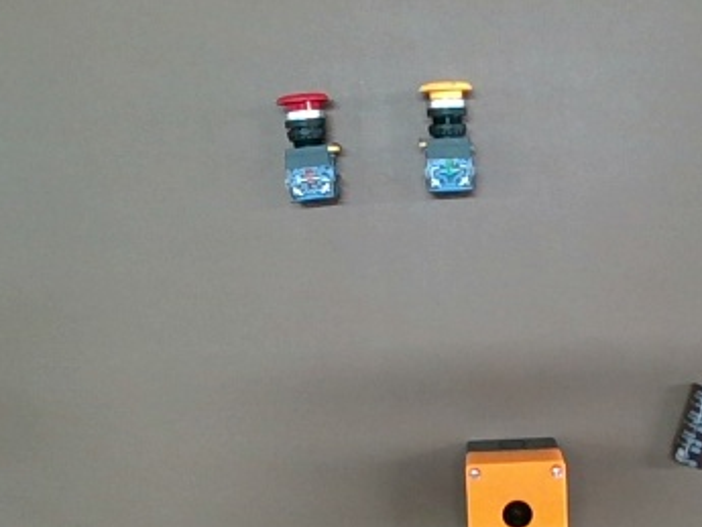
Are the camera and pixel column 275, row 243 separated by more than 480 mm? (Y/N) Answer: Y
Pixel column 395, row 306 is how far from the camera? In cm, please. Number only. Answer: 61.6
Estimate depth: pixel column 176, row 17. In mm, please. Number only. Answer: 625
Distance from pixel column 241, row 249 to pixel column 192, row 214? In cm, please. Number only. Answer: 4.6
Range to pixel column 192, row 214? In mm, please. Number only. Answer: 634
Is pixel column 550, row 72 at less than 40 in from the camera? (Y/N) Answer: Y
